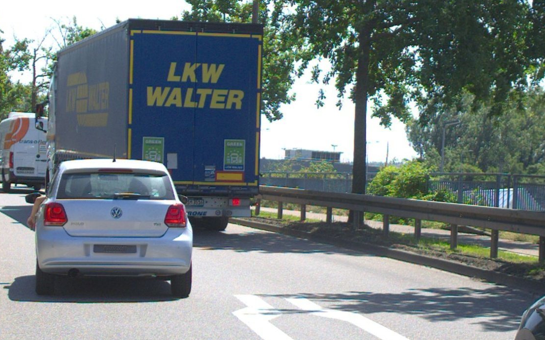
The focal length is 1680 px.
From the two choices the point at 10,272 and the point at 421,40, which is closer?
the point at 10,272

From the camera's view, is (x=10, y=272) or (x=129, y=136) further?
(x=129, y=136)

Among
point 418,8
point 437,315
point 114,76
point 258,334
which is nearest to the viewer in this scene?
point 258,334

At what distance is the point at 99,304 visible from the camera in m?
16.9

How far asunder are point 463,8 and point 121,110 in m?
7.89

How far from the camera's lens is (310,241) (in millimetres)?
30673

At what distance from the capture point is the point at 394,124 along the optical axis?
3599cm

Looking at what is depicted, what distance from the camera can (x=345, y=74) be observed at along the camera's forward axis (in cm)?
3552

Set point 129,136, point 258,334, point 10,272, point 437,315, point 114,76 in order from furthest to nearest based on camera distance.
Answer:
point 114,76 → point 129,136 → point 10,272 → point 437,315 → point 258,334

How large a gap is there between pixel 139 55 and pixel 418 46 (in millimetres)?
5180

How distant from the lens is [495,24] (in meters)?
31.5

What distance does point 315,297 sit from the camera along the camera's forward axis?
721 inches

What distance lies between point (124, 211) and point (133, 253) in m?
0.44

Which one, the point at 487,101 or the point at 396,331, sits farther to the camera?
the point at 487,101

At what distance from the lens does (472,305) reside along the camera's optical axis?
17870mm

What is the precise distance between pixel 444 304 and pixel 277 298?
1.78 m

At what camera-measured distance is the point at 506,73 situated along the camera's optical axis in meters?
31.3

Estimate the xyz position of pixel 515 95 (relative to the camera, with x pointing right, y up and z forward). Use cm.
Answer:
(475, 143, 3309)

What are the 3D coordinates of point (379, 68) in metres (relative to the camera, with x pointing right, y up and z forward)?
(2.08, 1.97, 33.05)

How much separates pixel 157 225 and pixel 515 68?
16.8 meters

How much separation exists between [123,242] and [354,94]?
15.2 m

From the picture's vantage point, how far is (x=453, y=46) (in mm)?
30201

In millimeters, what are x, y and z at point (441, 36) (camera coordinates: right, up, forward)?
(3017, 2385, 30255)
